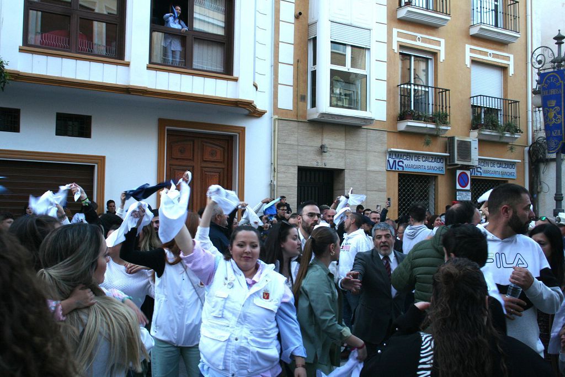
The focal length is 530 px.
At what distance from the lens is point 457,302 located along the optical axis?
7.61ft

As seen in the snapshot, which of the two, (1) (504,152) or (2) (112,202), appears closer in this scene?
(2) (112,202)

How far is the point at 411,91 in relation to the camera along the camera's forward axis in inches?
653

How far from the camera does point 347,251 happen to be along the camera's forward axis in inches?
280

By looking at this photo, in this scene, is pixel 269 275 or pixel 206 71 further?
pixel 206 71

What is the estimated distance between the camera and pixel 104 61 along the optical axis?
1140cm

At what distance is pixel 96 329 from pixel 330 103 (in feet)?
42.3

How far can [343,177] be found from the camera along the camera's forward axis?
50.0 ft

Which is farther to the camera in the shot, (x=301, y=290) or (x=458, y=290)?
(x=301, y=290)

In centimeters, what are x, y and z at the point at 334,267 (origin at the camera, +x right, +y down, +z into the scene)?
(62, 96, 644)

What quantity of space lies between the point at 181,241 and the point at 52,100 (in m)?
9.13

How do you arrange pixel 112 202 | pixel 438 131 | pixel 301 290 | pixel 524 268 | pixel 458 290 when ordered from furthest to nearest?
pixel 438 131 > pixel 112 202 > pixel 301 290 > pixel 524 268 > pixel 458 290

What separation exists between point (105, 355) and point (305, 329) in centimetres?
222

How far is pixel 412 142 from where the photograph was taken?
16453 millimetres

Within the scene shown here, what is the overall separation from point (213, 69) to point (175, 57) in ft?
3.19

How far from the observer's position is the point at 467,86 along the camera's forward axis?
17.8 m

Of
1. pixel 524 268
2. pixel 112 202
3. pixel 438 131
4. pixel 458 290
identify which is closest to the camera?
pixel 458 290

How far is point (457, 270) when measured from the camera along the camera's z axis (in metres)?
2.37

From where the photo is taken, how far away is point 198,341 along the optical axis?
4.34 metres

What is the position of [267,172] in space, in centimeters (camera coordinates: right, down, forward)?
(-39, -42, 1405)

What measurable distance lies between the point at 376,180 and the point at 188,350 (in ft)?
39.5

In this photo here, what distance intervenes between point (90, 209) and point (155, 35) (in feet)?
21.6

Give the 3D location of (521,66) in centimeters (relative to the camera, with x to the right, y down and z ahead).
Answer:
(853, -436, 1905)
